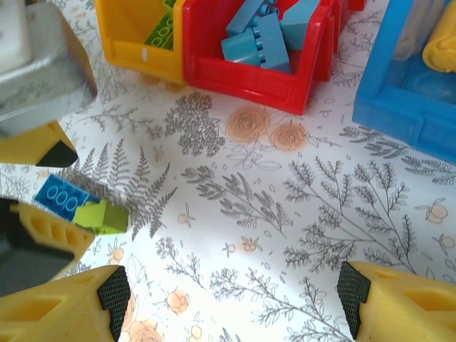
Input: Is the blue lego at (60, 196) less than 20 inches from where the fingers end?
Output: yep
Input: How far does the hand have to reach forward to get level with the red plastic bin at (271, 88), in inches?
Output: 6.2
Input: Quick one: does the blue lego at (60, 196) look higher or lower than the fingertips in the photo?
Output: higher
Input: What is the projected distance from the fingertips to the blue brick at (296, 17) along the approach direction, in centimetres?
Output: 21.3
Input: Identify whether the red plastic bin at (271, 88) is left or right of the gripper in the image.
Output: right
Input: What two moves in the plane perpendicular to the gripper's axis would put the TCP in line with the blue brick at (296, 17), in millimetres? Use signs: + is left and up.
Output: (-60, 92)
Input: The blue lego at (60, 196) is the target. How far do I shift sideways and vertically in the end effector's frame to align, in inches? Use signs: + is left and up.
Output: (6.5, -2.5)
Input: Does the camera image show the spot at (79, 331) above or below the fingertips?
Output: below
